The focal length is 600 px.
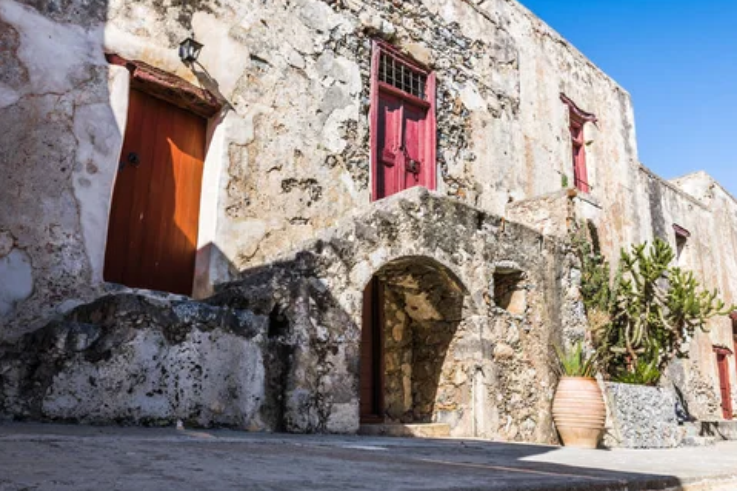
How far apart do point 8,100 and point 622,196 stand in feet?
34.1

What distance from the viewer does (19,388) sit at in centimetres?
355

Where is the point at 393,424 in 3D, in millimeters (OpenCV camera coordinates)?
(243, 1761, 5891)

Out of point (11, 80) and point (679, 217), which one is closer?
point (11, 80)

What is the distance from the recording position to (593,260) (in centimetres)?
775

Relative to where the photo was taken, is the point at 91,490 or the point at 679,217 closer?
the point at 91,490

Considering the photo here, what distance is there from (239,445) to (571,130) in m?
10.0

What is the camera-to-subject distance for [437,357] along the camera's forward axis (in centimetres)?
619

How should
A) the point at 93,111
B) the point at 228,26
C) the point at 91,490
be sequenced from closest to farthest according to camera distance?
the point at 91,490, the point at 93,111, the point at 228,26

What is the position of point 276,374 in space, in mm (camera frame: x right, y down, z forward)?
(-666, 933, 4323)

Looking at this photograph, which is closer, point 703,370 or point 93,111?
point 93,111

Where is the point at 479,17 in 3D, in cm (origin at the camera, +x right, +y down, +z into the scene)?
(171, -350, 941)

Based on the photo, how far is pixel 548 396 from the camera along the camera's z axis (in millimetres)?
6503

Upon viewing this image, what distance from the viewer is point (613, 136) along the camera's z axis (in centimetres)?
1193

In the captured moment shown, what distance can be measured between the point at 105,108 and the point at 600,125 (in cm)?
935

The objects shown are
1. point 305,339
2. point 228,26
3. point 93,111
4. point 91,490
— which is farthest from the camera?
point 228,26

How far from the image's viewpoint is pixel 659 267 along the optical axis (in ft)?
27.0

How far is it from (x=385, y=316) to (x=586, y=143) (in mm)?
6498

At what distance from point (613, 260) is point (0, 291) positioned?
949 centimetres

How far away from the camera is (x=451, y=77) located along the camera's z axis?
28.5 ft

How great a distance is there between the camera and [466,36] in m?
9.10

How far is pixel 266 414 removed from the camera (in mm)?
4177

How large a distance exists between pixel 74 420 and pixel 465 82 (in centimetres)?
708
